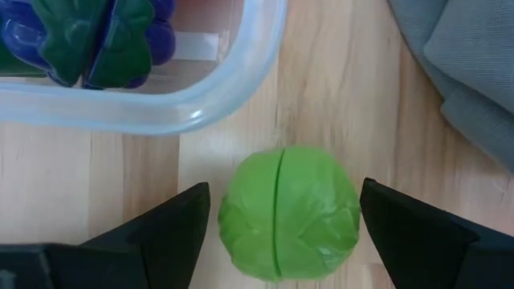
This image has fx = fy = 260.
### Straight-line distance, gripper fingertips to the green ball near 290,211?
approx. 3.0 cm

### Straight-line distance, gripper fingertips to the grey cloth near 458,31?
approx. 8.5 cm

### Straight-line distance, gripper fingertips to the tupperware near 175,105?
approx. 7.0 cm

